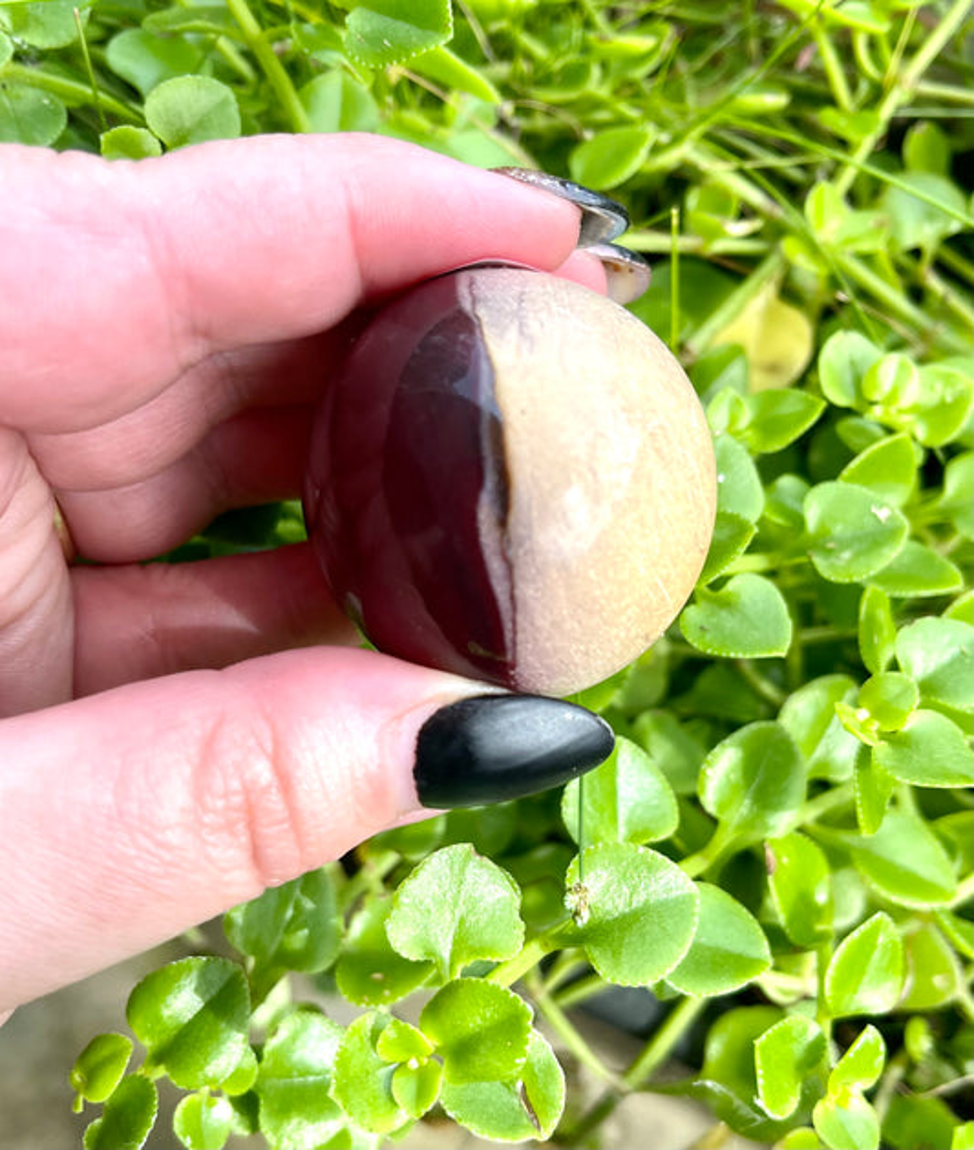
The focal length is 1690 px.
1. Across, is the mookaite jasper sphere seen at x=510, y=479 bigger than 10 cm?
no
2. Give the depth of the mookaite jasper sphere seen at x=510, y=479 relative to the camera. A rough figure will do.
16 cm
